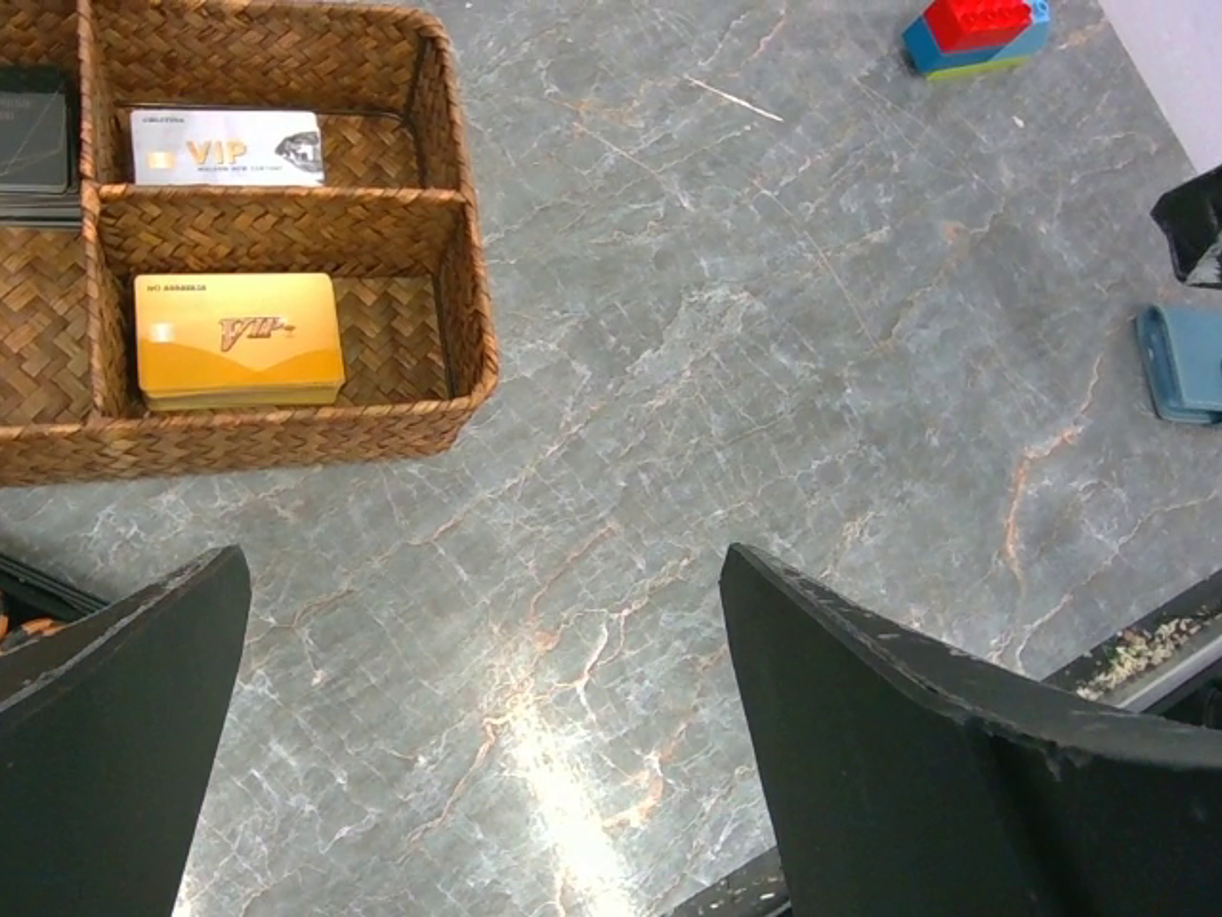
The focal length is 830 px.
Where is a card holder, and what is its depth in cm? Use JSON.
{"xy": [1215, 352], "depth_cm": 54.8}
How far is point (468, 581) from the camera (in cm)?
39.2
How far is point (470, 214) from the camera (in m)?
0.350
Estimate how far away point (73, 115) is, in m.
0.363
